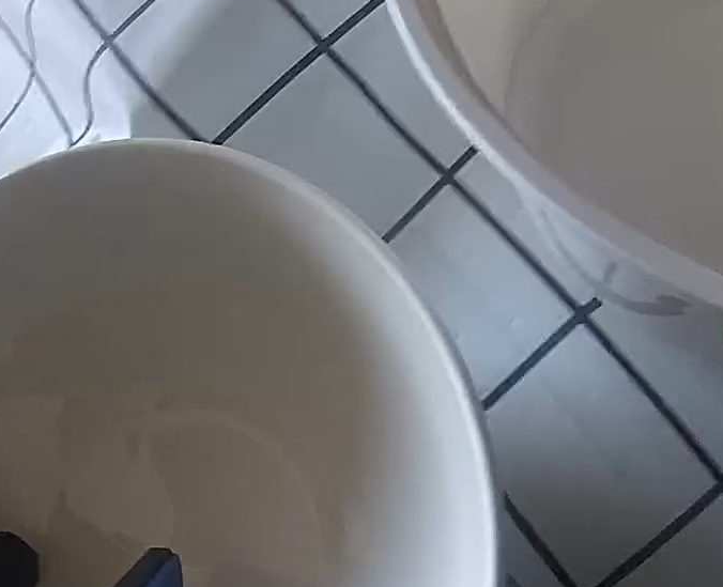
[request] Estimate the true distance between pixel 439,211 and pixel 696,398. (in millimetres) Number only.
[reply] 73
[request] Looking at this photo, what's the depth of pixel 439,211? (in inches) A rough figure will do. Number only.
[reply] 7
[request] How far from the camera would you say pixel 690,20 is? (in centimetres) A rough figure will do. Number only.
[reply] 18
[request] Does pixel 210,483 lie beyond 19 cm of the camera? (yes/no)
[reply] no
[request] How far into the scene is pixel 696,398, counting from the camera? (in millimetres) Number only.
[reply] 153
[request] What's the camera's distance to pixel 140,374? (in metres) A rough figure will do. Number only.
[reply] 0.15
